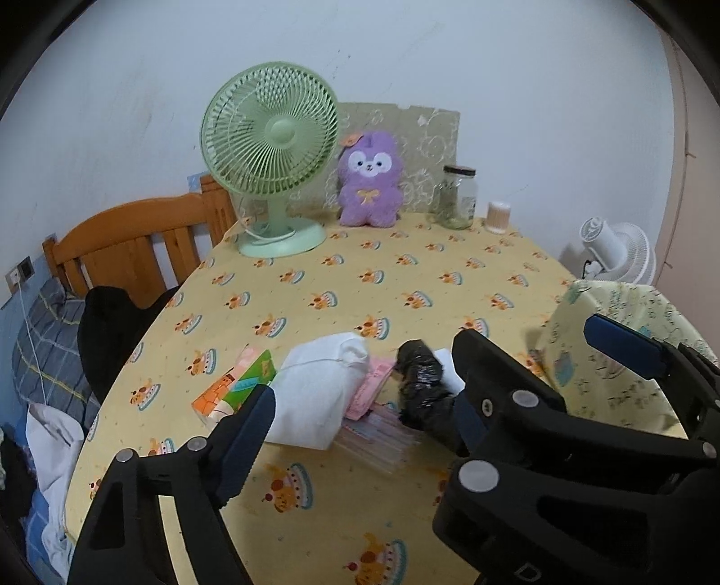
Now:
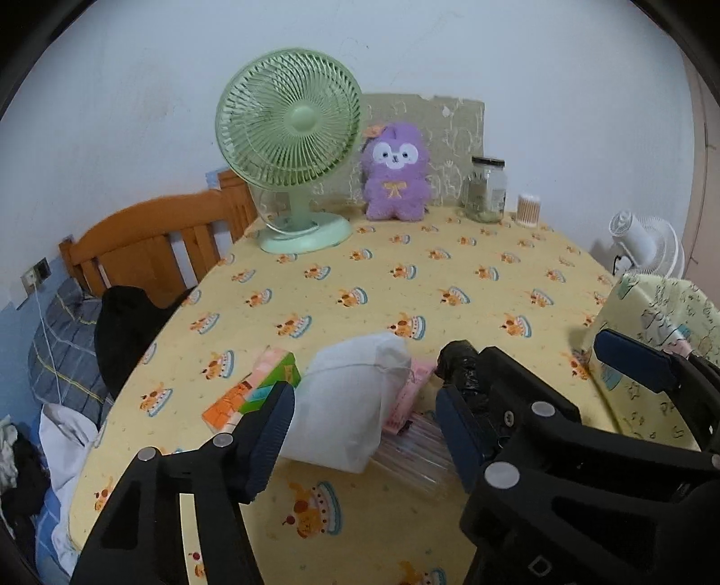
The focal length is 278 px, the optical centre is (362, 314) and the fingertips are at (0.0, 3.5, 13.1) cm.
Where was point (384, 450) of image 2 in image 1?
[348, 434]
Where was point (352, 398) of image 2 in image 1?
[319, 388]
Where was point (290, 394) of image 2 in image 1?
[268, 396]
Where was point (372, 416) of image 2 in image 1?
[335, 404]
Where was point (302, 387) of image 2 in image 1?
[277, 380]
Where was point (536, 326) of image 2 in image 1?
[494, 328]
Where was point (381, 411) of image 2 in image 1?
[342, 400]
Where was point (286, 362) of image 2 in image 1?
[264, 357]
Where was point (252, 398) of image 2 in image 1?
[234, 388]
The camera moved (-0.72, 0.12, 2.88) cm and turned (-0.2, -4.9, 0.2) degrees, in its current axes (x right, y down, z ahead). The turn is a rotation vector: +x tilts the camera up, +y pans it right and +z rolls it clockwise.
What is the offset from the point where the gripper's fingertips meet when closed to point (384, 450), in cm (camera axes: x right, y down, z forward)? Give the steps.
Same point in image 1: (348, 434)
Lens distortion: too large to triangulate
Estimated depth ≈ 16.3 cm
Right of the camera ≈ 1.4 cm
Down from the camera ≈ 8.7 cm
From the fingertips = (right, down, depth) - fingertips = (1.4, 8.7, 16.3) - (0.0, 3.5, 13.1) = (1.4, 5.2, 3.2) cm
Would closing now pinch that exact spot? no
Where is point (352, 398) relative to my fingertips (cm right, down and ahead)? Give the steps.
Same point in image 1: (319, 388)
Lens distortion: too large to triangulate
Estimated depth ≈ 14.5 cm
Right of the camera = (x - centre x) × depth / focal length = (352 - 362) × 14.5 / 278 = -0.5 cm
Down from the camera = (y - centre y) × depth / focal length = (398 - 314) × 14.5 / 278 = 4.4 cm
From the fingertips = (right, down, depth) - fingertips = (-0.5, 4.4, 14.5) - (0.0, 3.5, 13.1) = (-0.5, 0.9, 1.4) cm
Would closing now pinch that exact spot? maybe
